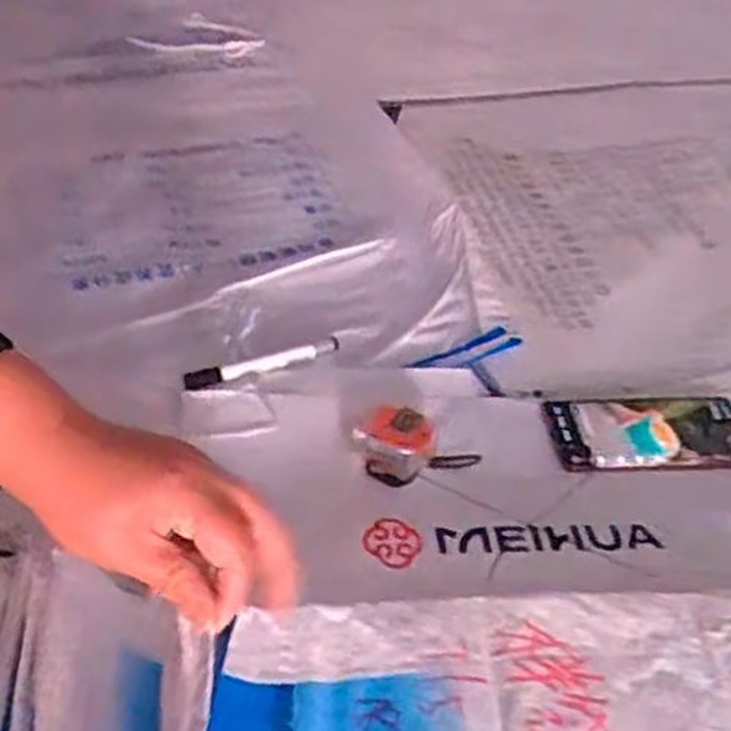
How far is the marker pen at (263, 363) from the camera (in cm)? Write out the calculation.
Opposite edges: (183, 384), (339, 345)
Physical size across the line of sight ≈ 14.3 cm
Size in the image = √((339 − 183)² + (384 − 345)²) = 161 px
Focal length ≈ 870 px
Distance = focal length × physical size / size in the image = 870 × 14.3 / 161 = 77.3 cm
